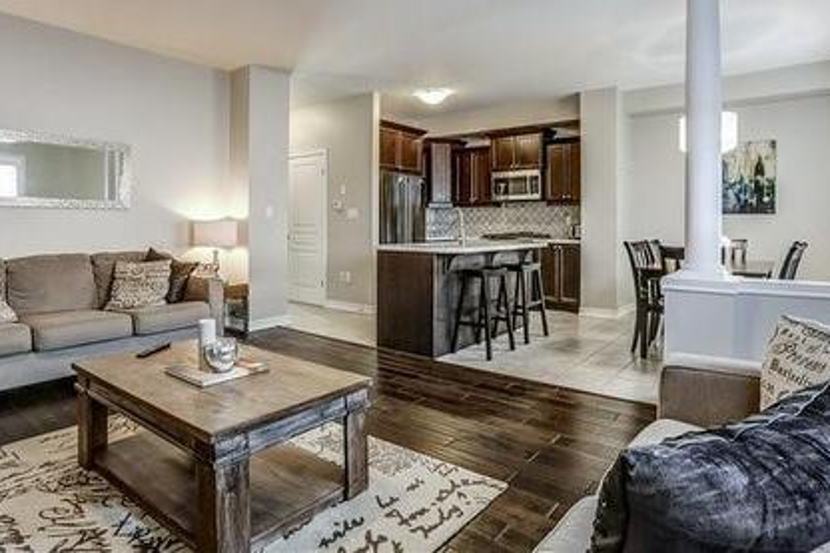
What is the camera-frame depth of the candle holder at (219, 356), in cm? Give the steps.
Edges: (200, 354), (238, 354)
Actual span parallel to the image plane ~ 16.0 cm
Span in the image = 238 - 200 = 38 px
Focal length ~ 530 px
Distance from the camera = focal length * actual span / span in the image = 530 * 16.0 / 38 = 223.2 cm
